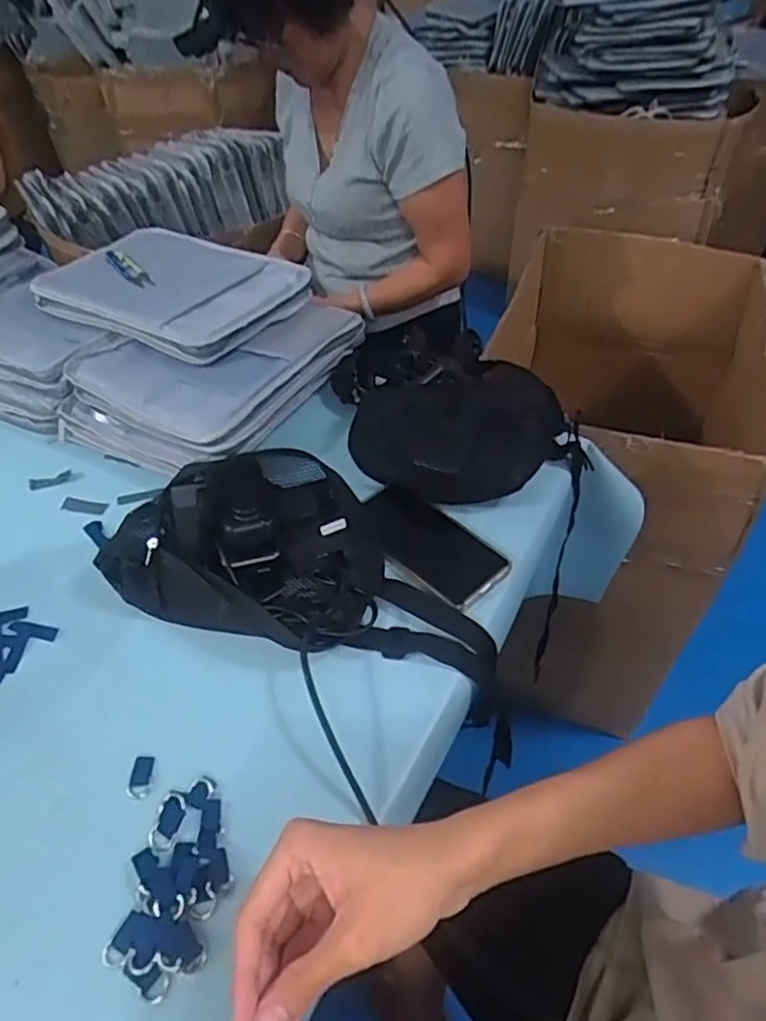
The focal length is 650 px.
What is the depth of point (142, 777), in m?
0.481
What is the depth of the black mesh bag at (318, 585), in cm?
57.7
